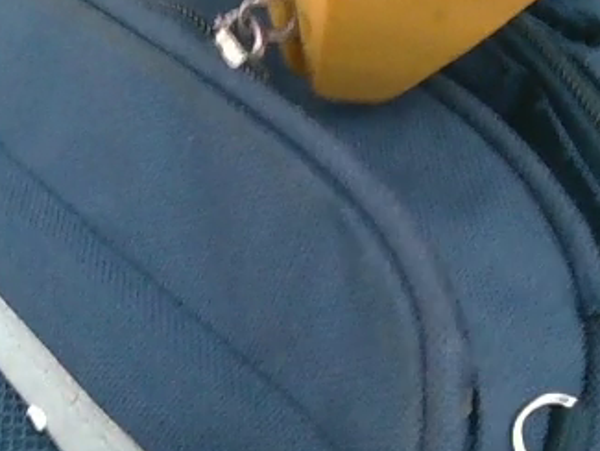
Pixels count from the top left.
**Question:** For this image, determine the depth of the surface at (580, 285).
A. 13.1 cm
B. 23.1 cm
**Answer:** A

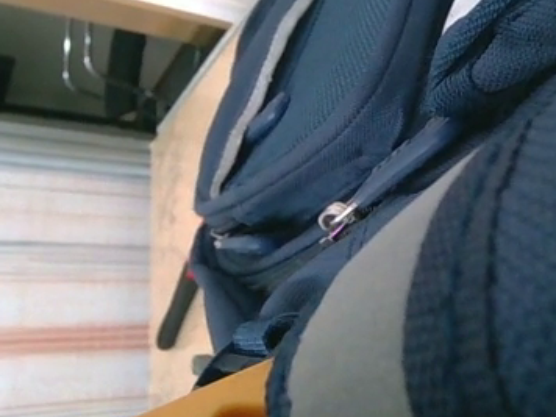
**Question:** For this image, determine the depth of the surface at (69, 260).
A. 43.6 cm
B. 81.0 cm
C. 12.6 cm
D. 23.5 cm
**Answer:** B

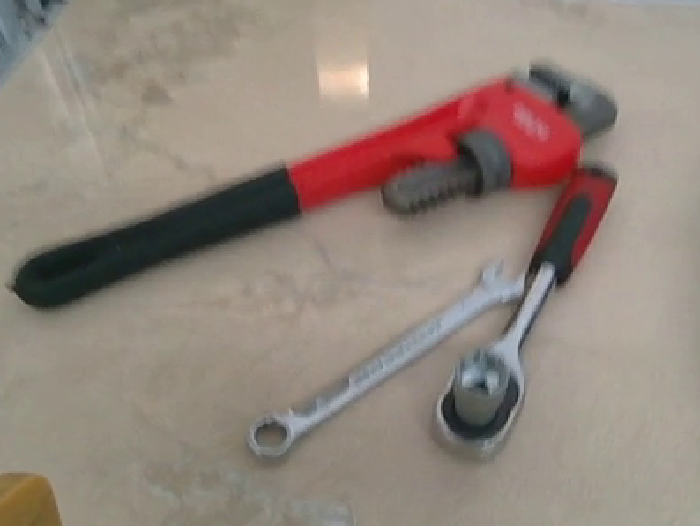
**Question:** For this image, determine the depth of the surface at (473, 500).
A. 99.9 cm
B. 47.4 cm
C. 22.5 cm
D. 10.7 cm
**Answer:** C

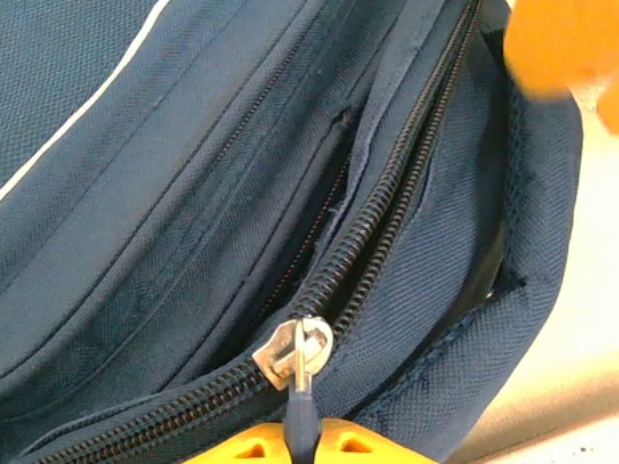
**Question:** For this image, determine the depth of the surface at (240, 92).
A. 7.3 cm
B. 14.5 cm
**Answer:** B

